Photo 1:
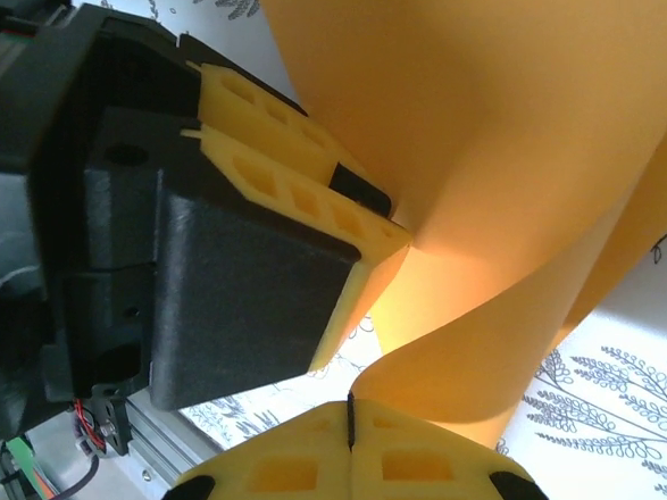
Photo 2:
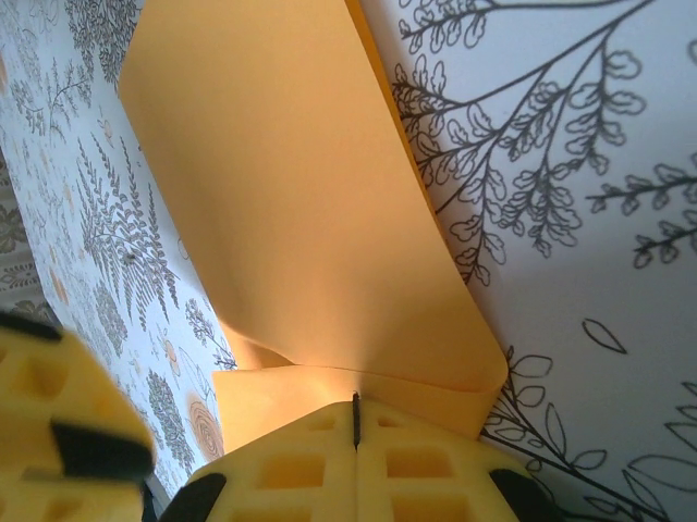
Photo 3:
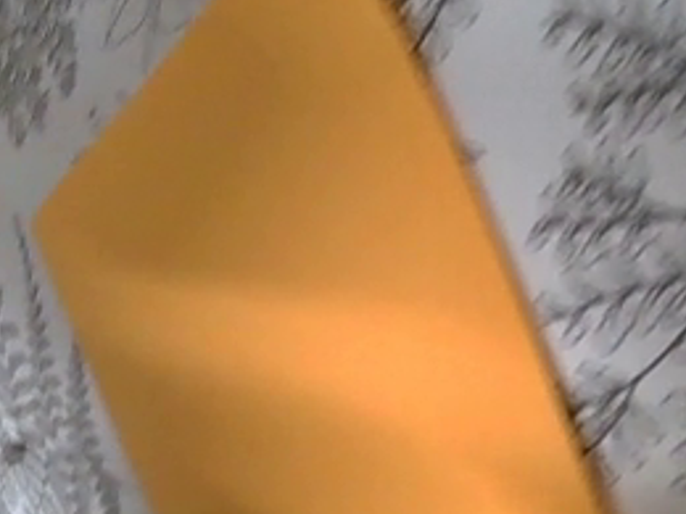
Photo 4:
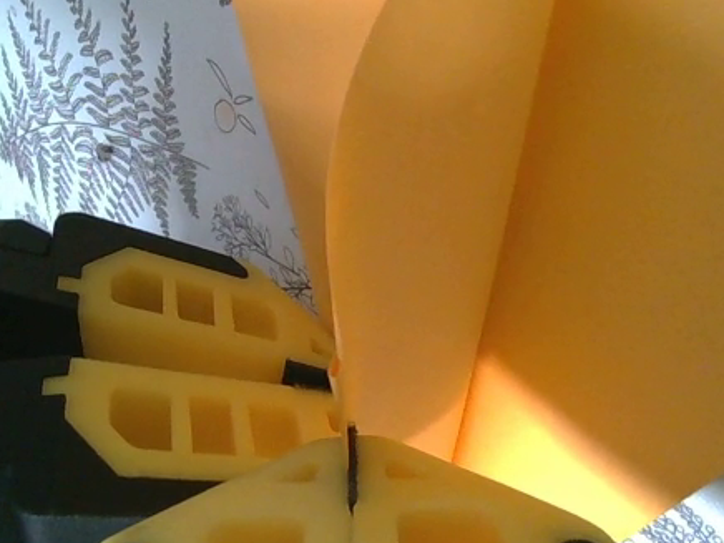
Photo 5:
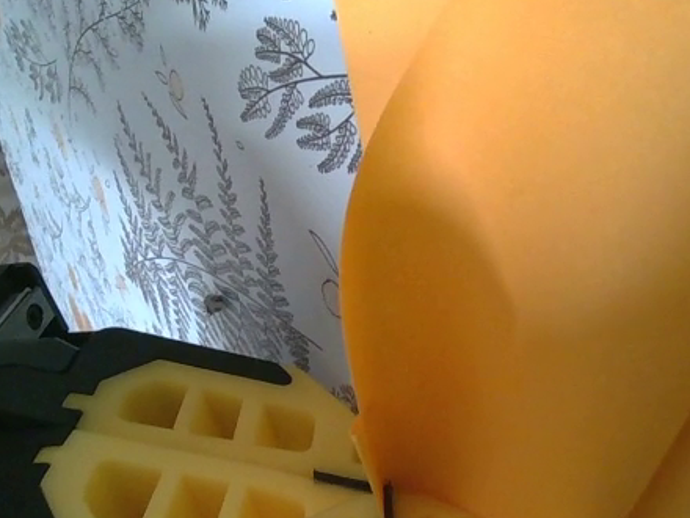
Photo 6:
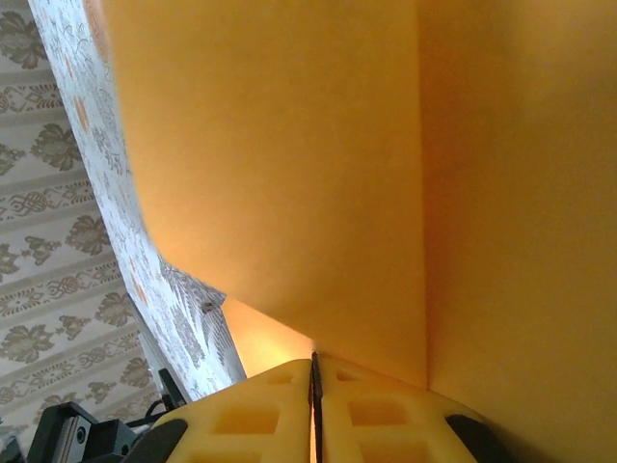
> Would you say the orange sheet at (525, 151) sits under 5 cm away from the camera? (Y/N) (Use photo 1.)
N
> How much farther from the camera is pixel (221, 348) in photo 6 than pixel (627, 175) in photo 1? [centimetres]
11.0 cm
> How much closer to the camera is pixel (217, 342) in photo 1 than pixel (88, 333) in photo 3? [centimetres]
10.6 cm
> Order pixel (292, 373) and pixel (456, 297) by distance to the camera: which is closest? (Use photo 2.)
pixel (456, 297)
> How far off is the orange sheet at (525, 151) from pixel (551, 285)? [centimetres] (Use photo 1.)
roughly 3.2 cm
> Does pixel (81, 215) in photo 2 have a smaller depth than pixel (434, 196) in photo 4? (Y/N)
N
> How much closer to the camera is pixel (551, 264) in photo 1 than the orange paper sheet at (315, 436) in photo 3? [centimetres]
3.8 cm
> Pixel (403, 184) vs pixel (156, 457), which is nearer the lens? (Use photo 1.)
pixel (403, 184)
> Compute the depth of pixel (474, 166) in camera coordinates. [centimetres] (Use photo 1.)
roughly 10.9 cm
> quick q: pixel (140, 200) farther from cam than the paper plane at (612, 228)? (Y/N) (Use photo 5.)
Y
